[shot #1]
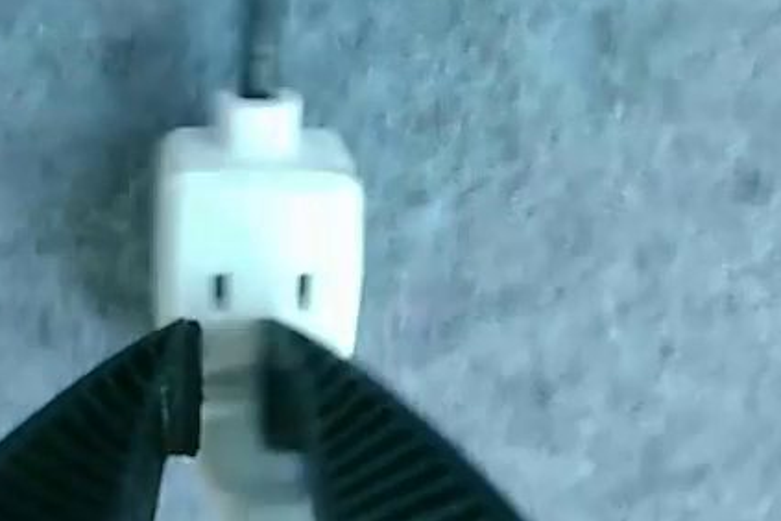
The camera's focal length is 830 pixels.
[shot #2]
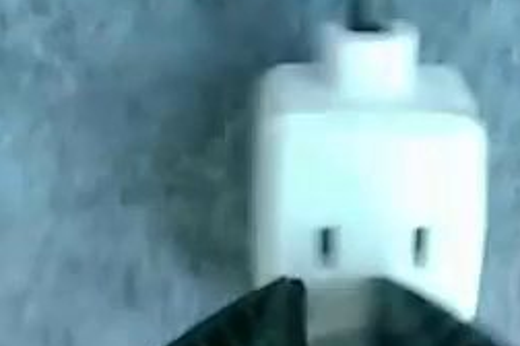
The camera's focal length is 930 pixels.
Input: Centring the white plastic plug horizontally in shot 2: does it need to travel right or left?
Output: Left
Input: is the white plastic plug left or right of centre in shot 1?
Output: Left
